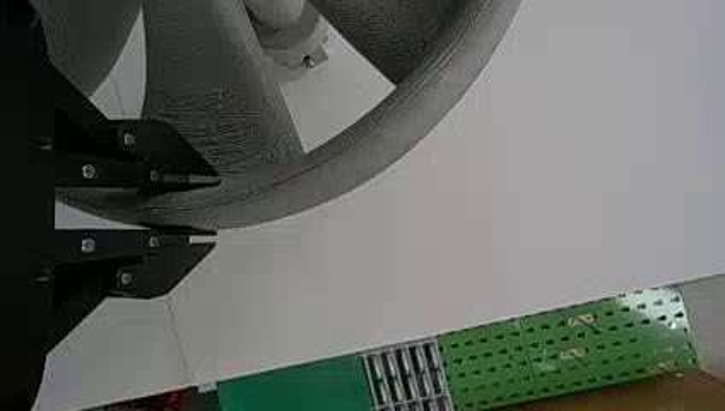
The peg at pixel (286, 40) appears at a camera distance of 27.4cm.
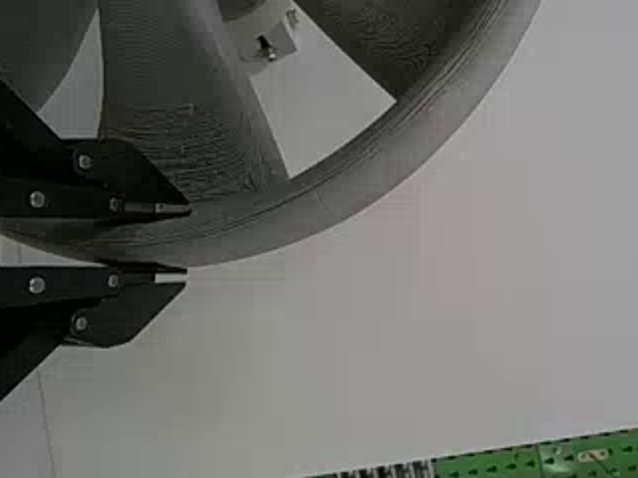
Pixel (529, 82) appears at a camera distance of 26.3cm.
